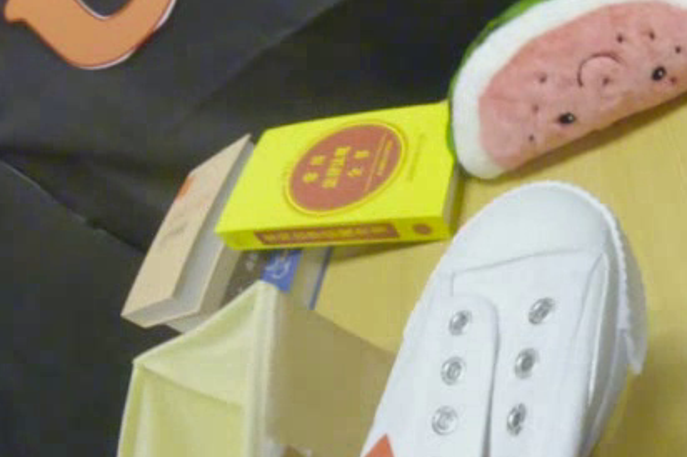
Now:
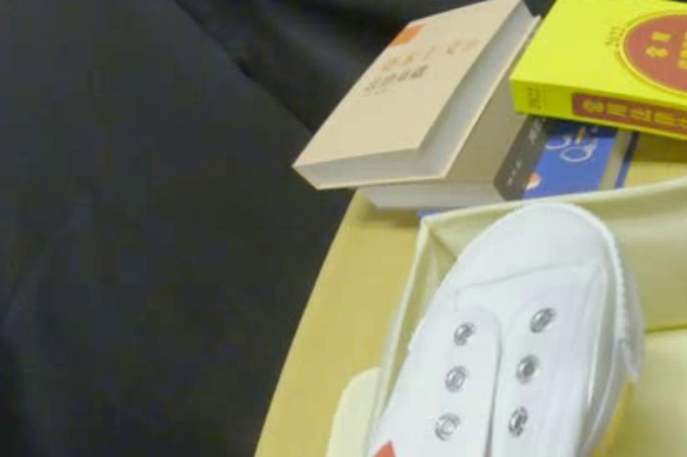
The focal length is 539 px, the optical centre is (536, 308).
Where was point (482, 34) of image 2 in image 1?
[215, 186]
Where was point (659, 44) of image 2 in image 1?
[315, 168]
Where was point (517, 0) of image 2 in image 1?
[241, 147]
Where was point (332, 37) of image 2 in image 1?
[153, 186]
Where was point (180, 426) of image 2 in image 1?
out of view
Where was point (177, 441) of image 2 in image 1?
out of view
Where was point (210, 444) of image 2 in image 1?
out of view
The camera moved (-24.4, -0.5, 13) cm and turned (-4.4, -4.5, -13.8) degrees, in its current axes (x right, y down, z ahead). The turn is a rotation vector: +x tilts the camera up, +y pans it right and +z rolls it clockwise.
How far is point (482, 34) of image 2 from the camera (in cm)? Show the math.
In image 1: (215, 186)
Lens distortion: too large to triangulate
Depth ≈ 44.1 cm
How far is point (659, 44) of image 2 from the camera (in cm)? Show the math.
In image 1: (315, 168)
Lens distortion: too large to triangulate
Depth ≈ 37.8 cm
